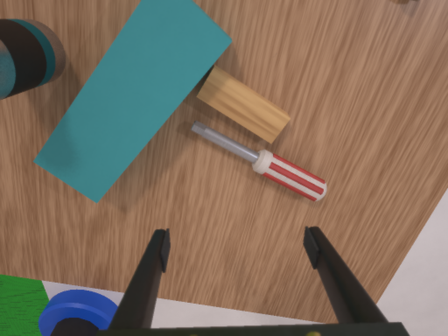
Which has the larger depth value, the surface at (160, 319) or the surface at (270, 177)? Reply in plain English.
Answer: The surface at (160, 319) lies farther out.
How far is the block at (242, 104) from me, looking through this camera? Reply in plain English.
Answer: About 0.227 m from the camera.
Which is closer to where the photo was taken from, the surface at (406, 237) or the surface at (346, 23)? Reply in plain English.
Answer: The surface at (346, 23) sits closer.
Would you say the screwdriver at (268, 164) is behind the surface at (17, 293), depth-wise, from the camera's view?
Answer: No
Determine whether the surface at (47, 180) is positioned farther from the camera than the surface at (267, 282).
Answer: No
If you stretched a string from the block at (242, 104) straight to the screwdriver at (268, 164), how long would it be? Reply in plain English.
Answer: roughly 0.053 m
